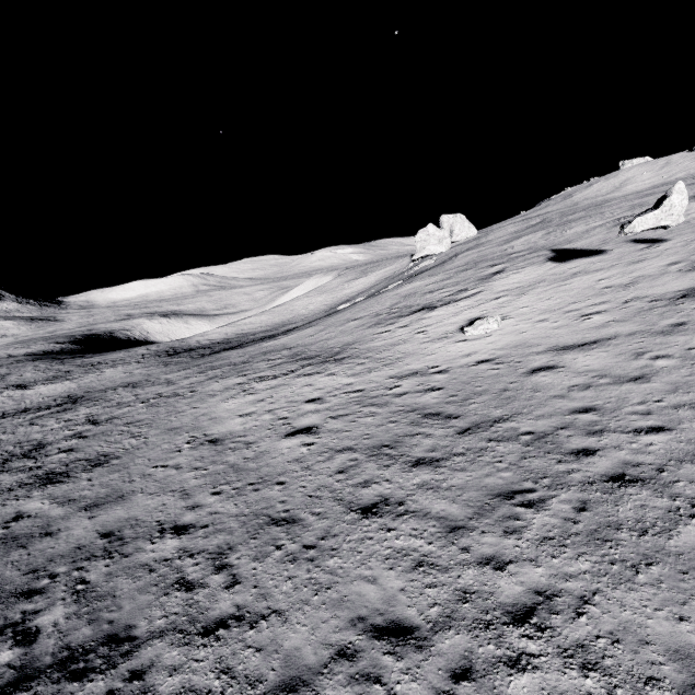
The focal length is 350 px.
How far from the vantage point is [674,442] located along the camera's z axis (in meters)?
8.34

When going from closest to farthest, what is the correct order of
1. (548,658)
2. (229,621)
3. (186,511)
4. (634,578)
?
1. (548,658)
2. (634,578)
3. (229,621)
4. (186,511)

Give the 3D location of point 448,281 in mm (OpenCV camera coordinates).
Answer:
(9353, -6084, 32470)

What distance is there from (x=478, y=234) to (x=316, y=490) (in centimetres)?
7422

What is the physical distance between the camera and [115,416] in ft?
80.7

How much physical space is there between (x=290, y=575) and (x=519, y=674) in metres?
4.66

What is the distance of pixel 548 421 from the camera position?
10470mm

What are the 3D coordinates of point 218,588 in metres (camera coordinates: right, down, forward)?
(-2.94, 5.49, 7.99)

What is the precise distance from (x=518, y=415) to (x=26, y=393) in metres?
57.8

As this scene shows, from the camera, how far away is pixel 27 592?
9.33m

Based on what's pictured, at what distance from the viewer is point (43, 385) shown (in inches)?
1893

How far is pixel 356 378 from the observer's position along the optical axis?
18753 millimetres

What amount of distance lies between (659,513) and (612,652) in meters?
3.10

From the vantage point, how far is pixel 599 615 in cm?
552

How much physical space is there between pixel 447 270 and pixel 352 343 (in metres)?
17.7

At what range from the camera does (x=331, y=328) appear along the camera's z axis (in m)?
32.7

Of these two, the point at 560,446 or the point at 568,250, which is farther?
the point at 568,250

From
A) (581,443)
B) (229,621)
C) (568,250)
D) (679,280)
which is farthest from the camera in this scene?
(568,250)

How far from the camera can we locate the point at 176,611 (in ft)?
25.2

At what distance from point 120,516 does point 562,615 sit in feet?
42.3

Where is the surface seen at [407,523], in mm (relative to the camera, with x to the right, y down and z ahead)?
(1439, 4199, 8351)

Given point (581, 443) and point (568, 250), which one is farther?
point (568, 250)
